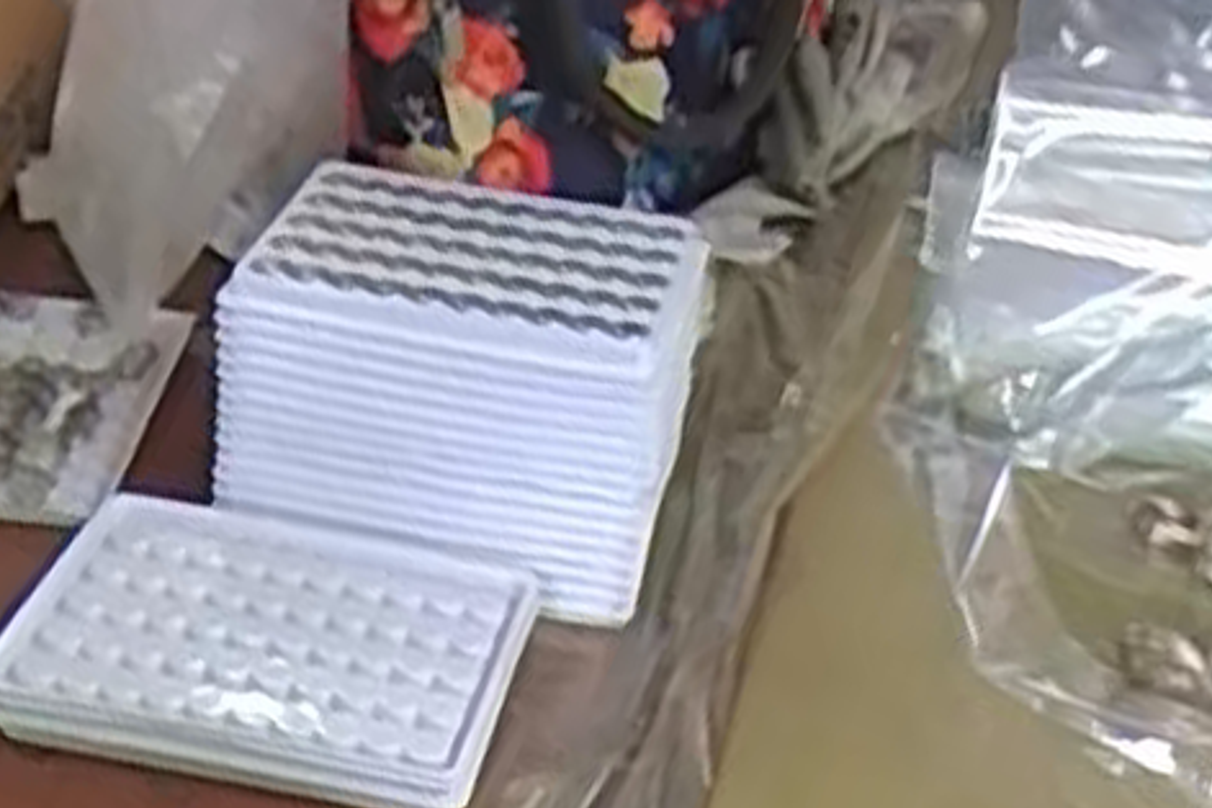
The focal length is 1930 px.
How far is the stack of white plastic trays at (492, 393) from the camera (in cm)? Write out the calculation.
Edges: (214, 317), (688, 396)
Physical size: about 14.5 cm
Apparent size = sqrt((688 - 214)^2 + (396 - 317)^2) = 481 px
Depth = focal length * physical size / apparent size = 1930 * 14.5 / 481 = 58.2 cm
